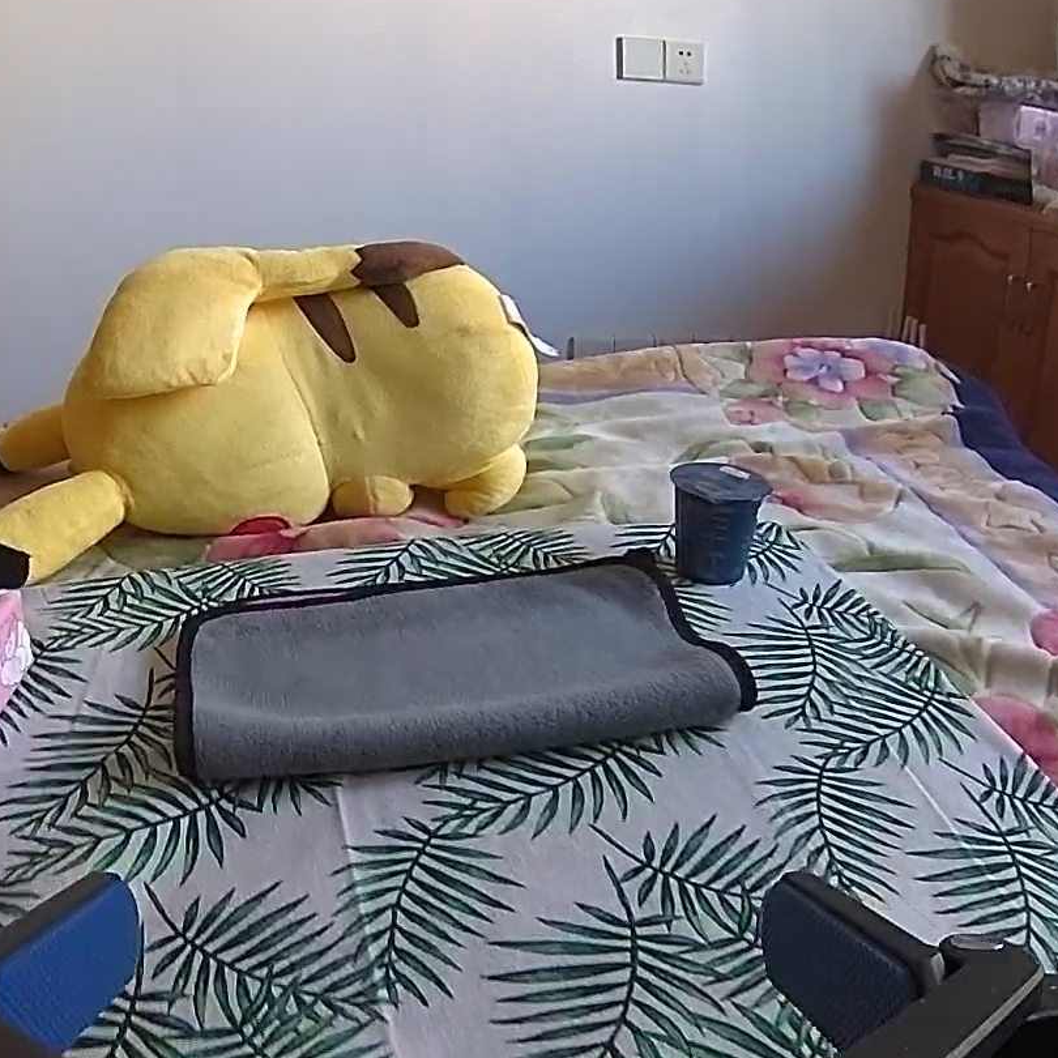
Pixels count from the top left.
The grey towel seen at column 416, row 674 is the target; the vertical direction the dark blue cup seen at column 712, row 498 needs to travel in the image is down.
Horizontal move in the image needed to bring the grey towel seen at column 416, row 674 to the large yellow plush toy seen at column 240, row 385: left.
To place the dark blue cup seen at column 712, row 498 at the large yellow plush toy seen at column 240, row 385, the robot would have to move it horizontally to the left in the image.
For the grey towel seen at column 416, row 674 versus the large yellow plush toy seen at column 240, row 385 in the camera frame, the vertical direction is down.
